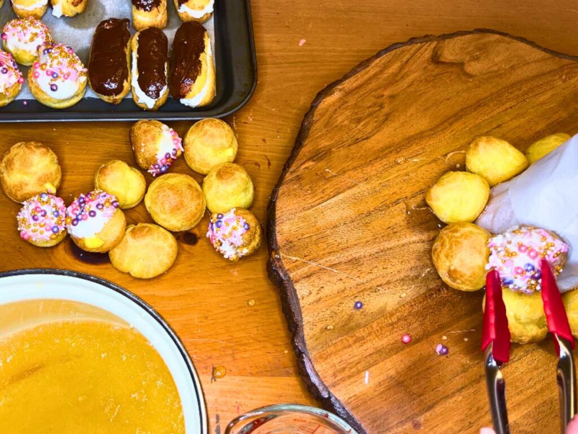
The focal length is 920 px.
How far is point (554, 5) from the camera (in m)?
0.893
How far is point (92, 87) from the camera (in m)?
0.771
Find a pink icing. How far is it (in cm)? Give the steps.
Pixel: (525, 257)
Edge pixels: (486, 266), (568, 246)
Apparent size = √((568 − 486)² + (266 − 246)²) = 84 px
Physical size ≈ 6.3 cm
Depth = focal length × physical size / apparent size = 920 × 6.3 / 84 = 69.0 cm
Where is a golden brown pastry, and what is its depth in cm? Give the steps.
Pixel: (192, 66)
Edge pixels: (191, 22), (194, 107)
Apparent size = √((194 − 191)² + (107 − 22)²) = 85 px
Physical size ≈ 7.2 cm
Depth = focal length × physical size / apparent size = 920 × 7.2 / 85 = 77.9 cm
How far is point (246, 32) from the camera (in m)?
0.813
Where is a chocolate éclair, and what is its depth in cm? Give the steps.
Pixel: (110, 61)
Edge pixels: (109, 102), (112, 18)
Apparent size = √((112 − 109)² + (102 − 18)²) = 84 px
Physical size ≈ 7.1 cm
Depth = focal length × physical size / apparent size = 920 × 7.1 / 84 = 77.8 cm
